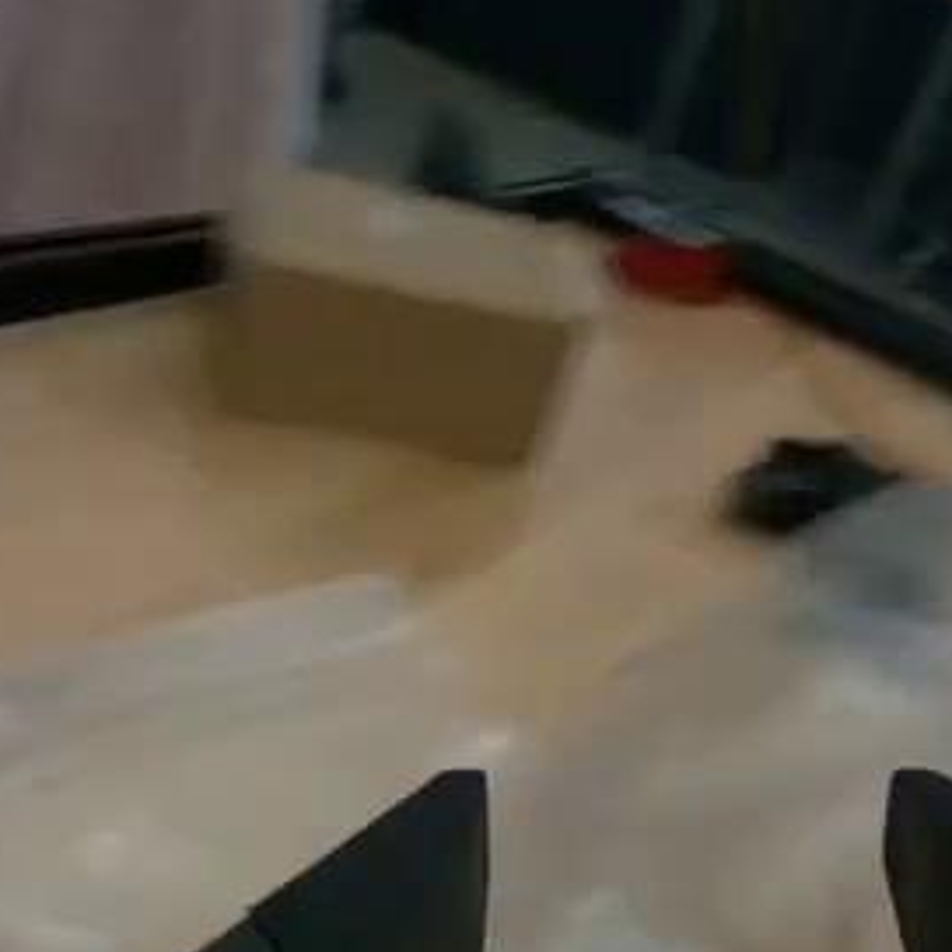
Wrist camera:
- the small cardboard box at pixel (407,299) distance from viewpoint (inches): 13.2
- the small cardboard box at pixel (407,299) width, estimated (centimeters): 10.2
